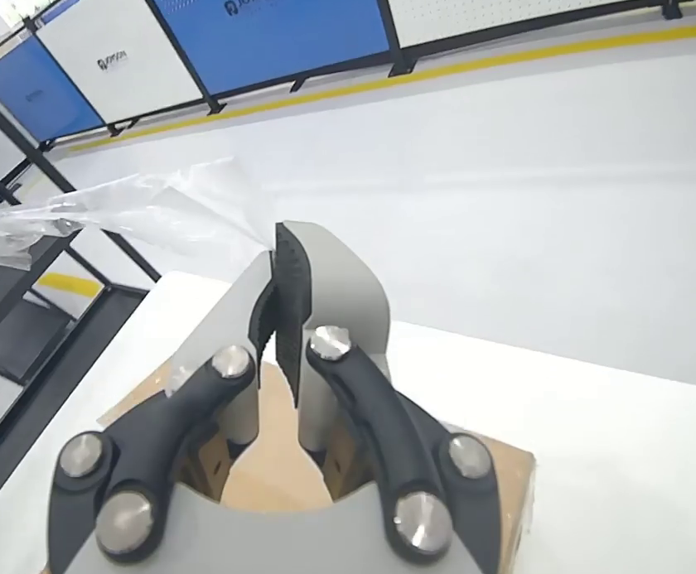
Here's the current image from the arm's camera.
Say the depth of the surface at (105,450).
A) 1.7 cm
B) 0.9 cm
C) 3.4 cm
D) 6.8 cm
D) 6.8 cm
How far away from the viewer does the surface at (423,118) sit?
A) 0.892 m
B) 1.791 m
B) 1.791 m
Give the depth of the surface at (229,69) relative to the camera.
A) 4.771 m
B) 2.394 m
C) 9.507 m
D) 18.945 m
B) 2.394 m
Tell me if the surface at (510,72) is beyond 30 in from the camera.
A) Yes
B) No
A) Yes
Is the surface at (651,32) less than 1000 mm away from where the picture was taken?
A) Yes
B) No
B) No
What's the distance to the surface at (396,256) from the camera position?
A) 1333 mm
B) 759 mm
A) 1333 mm
